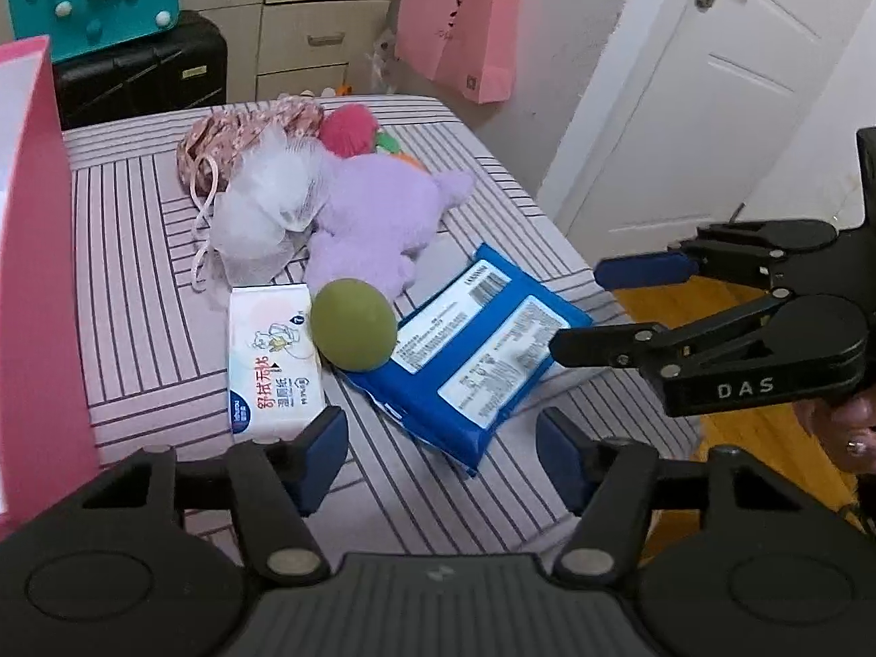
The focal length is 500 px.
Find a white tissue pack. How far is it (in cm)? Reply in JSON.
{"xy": [272, 362], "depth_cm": 21.8}
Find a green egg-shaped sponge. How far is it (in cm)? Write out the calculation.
Position in the image: (351, 320)
Edges: (353, 278), (353, 371)
Size in pixels = 371 - 278 = 93 px
Physical size ≈ 4.3 cm
Distance = focal length * physical size / size in pixels = 500 * 4.3 / 93 = 23.1 cm
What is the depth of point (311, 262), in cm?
26.9
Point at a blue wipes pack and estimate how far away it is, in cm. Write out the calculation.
Position in the image: (470, 354)
Edges: (415, 310), (526, 394)
Size in pixels = sqrt((526 - 415)^2 + (394 - 310)^2) = 139 px
Physical size ≈ 7.4 cm
Distance = focal length * physical size / size in pixels = 500 * 7.4 / 139 = 26.6 cm
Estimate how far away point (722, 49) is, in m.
0.81
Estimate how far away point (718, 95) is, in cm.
91.9
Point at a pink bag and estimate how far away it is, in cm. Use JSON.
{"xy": [459, 8], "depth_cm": 86.0}
